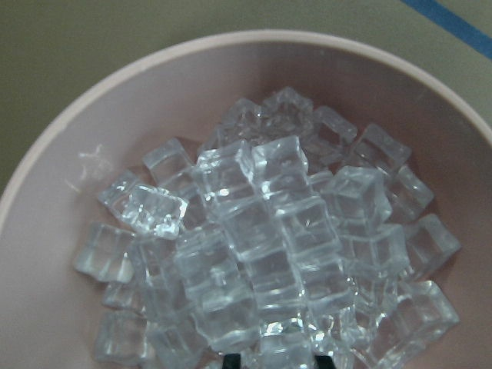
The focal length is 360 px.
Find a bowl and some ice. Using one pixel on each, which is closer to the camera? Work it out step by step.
Bowl: pixel (174, 92), depth ≈ 13.5 cm
Ice: pixel (103, 257), depth ≈ 16.7 cm
Comparison: 13.5 < 16.7
Answer: bowl
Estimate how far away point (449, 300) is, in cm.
16.9
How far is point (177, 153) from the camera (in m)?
0.174
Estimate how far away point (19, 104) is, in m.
0.203
